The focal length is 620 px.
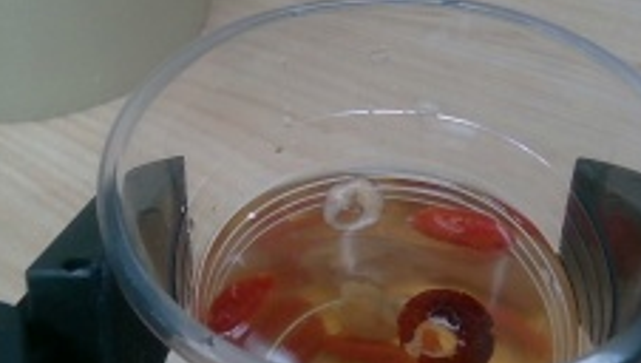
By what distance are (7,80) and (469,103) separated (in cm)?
16.9

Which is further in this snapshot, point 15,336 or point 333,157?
point 333,157

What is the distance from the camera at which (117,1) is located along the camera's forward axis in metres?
0.216

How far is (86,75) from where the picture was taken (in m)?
0.223

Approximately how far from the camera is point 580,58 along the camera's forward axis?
9.6 cm

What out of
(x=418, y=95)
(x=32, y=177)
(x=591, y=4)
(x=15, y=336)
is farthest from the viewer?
(x=591, y=4)

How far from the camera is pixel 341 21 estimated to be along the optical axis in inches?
4.40

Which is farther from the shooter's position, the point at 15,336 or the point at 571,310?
the point at 571,310

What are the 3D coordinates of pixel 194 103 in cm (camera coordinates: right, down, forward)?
(-2.0, -1.2, 9.8)

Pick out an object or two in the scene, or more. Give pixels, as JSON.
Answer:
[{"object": "clear plastic cup", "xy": [395, 262]}]

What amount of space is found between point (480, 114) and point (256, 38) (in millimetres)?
47

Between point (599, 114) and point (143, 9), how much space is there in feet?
0.583

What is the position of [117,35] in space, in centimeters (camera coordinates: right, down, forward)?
(-7.4, -5.3, 22.3)

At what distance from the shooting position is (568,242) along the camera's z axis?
10.7cm

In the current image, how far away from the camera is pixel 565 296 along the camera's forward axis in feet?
0.345

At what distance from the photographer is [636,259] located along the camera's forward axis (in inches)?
3.36

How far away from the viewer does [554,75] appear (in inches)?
4.05
